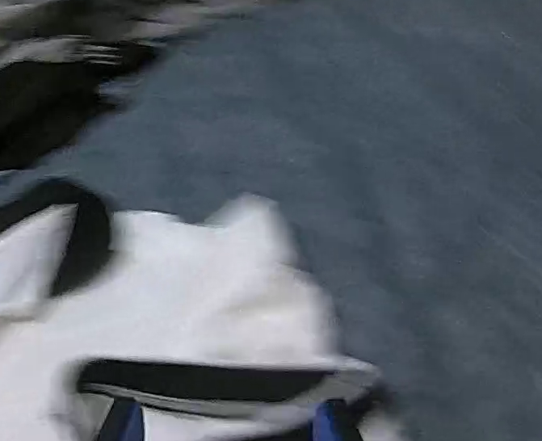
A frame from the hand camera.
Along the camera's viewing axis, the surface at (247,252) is 9.0 in out.
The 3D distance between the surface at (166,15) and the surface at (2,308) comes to 16.8 in.
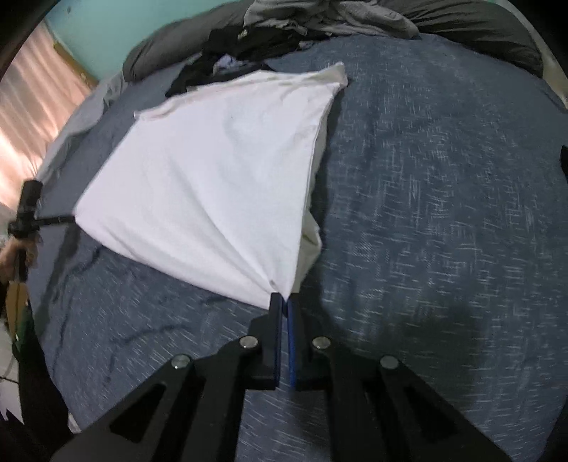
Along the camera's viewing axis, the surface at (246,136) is 8.8 in out.
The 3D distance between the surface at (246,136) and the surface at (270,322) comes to 8.1 in.
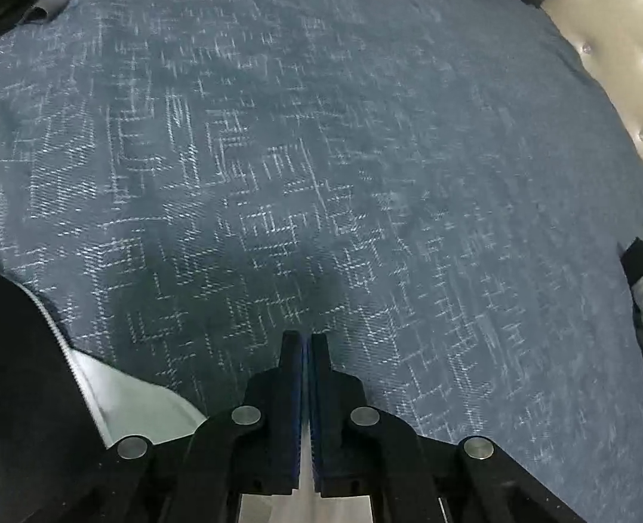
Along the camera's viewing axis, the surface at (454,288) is 7.4 in out.
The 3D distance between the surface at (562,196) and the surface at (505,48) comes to 8.2 in.
